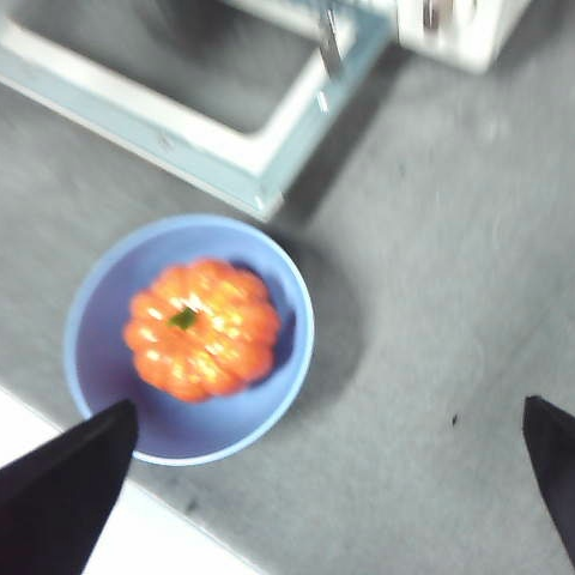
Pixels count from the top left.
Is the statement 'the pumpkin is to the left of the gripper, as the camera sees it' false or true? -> True
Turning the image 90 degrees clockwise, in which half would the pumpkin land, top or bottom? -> Top
